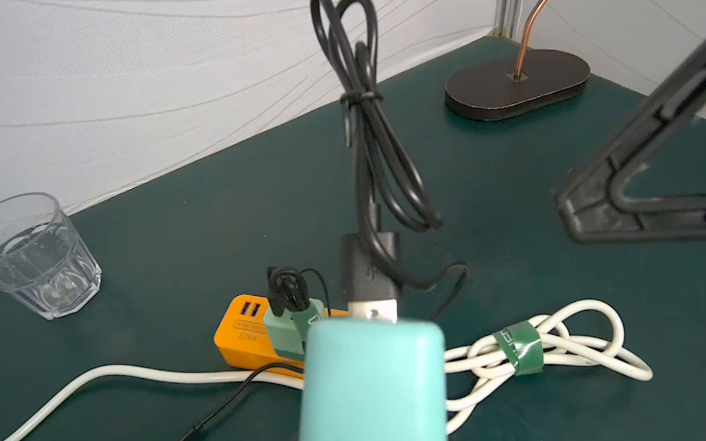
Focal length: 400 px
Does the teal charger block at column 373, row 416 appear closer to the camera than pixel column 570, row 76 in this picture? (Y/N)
Y.

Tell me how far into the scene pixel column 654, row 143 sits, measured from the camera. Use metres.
0.10

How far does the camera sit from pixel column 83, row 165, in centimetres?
46

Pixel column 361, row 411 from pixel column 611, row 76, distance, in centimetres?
75

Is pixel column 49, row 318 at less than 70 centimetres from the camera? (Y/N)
Y.

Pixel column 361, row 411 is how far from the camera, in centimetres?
7

